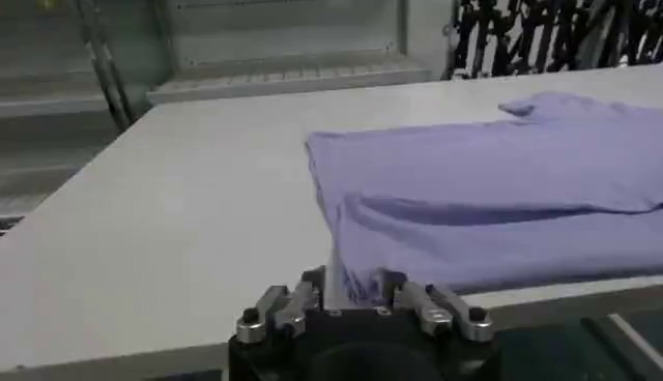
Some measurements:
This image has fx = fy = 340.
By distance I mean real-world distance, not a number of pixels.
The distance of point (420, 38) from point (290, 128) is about 1085 mm.
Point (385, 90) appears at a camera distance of 702 mm.
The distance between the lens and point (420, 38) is 1390 mm.
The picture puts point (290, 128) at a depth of 546 mm.
